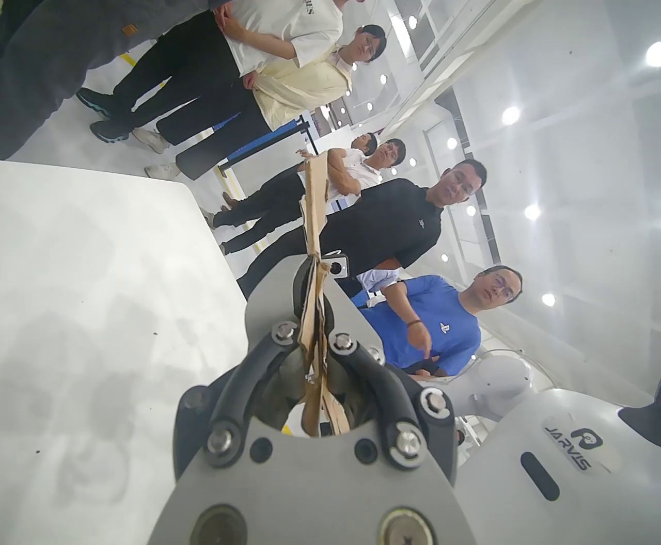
1. Depth estimate for the point at 164,446, please. Roughly is fine.
12 in
2. The point at 82,129 and the point at 554,259: which of them is farther from the lens?
the point at 554,259
3. Say the depth of the point at 495,20. Roughly is fine.
90 in
4. Which is the far one, the carton at 315,217 or the point at 130,75?
the point at 130,75
5. For this image, determine the depth of the point at 65,473. Roughly is fine.
8 in
